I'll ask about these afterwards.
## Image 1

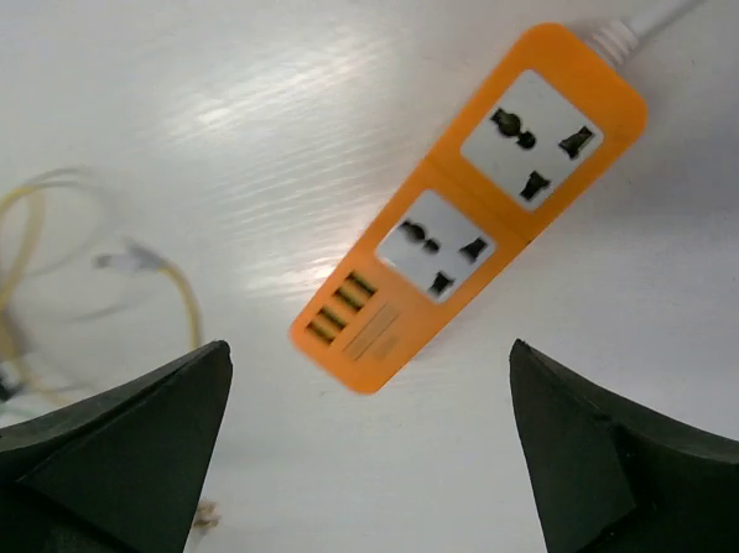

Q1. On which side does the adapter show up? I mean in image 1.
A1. right

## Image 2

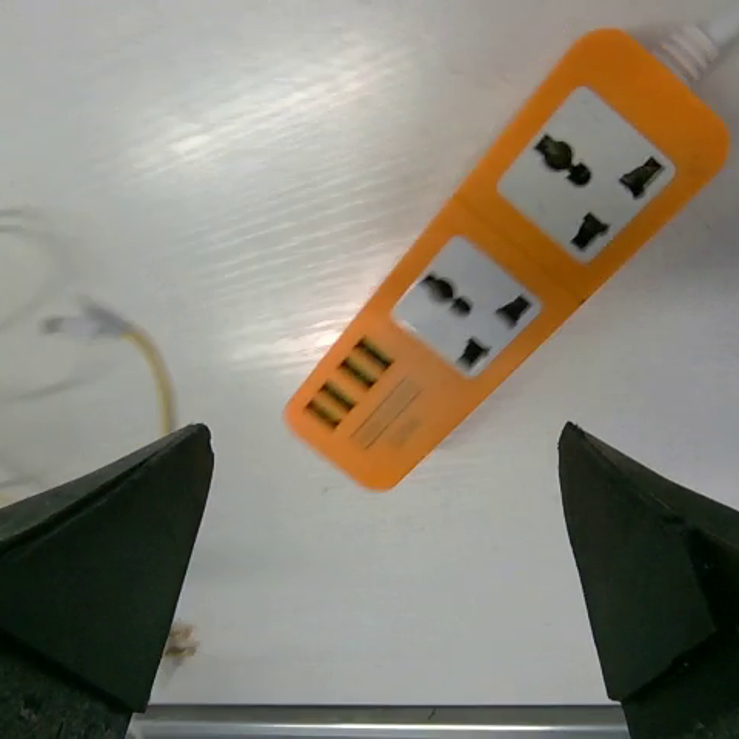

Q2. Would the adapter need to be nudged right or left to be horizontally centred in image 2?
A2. left

